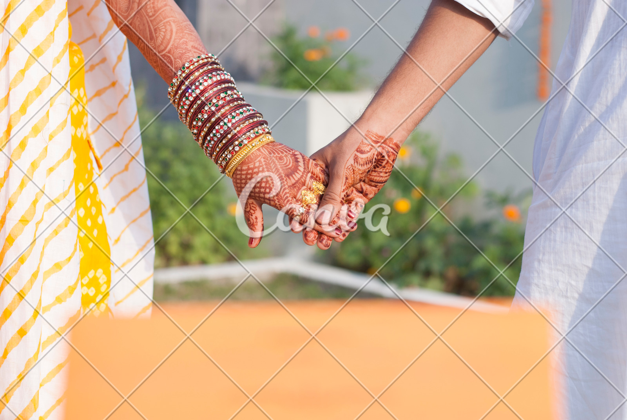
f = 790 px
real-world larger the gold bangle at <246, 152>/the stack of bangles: The stack of bangles.
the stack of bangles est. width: 2.7 in.
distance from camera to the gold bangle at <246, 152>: 35.0 in.
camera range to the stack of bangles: 34.7 in.
